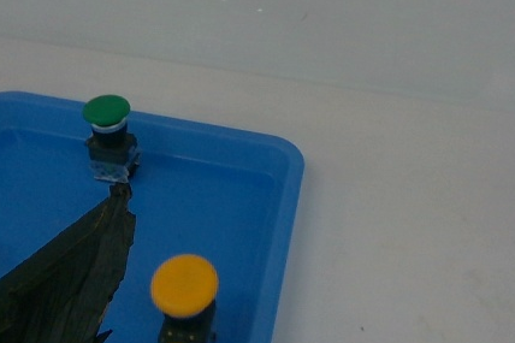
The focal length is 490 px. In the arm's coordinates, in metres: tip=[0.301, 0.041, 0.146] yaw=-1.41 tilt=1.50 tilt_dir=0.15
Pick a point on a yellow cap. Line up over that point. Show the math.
Yellow cap: pixel (185, 283)
Going straight down, the gripper lands: below the picture
Gap right in the picture: about -0.055 m
Gap up in the picture: about 0.101 m
Picture right, in the arm's axes = (cos(yaw), sin(yaw)) = (cos(-1.41), sin(-1.41)) = (0.160, -0.987)
Picture up, in the arm's axes = (-sin(yaw), cos(yaw)) = (0.987, 0.160)
Move = gap right * picture right + gap up * picture up = -0.055 * (0.160, -0.987) + 0.101 * (0.987, 0.160) = (0.091, 0.070) m
Target = tip + move = (0.301, 0.041) + (0.091, 0.070) = (0.392, 0.111) m
Distance to move = sqrt(0.091^2 + 0.070^2) = 0.115 m
Lined up to begin with (within 0.02 m)? 0.115 >= 0.02, so no
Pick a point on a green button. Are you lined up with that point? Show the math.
Green button: pixel (105, 110)
Going straight down, the gripper lands: below the picture
Gap right in the picture: about -0.149 m
Gap up in the picture: about 0.254 m
Picture right, in the arm's axes = (cos(yaw), sin(yaw)) = (cos(-1.41), sin(-1.41)) = (0.160, -0.987)
Picture up, in the arm's axes = (-sin(yaw), cos(yaw)) = (0.987, 0.160)
Move = gap right * picture right + gap up * picture up = -0.149 * (0.160, -0.987) + 0.254 * (0.987, 0.160) = (0.227, 0.188) m
Target = tip + move = (0.301, 0.041) + (0.227, 0.188) = (0.528, 0.229) m
Distance to move = sqrt(0.227^2 + 0.188^2) = 0.295 m
Lined up (within 0.02 m)? 0.295 >= 0.02, so no
